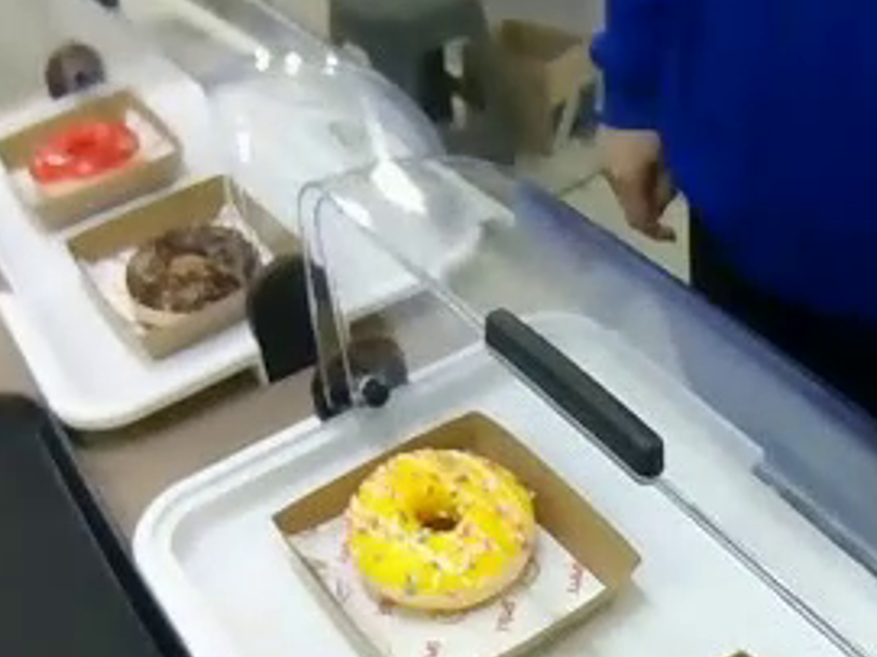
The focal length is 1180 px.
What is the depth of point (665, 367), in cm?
68.4
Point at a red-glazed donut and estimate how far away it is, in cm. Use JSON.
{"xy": [82, 150], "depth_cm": 92.2}
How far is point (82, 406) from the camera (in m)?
0.733
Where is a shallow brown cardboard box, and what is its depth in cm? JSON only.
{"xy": [564, 512], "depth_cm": 61.4}
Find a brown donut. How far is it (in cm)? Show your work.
Pixel: (199, 263)
Endpoints: (131, 297), (247, 239)
Apparent size = sqrt((247 - 131)^2 + (297 - 239)^2) = 130 px
True size ≈ 9.3 cm
Depth = focal length * true size / apparent size = 1180 * 9.3 / 130 = 84.4 cm
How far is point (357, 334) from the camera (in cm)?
75.0
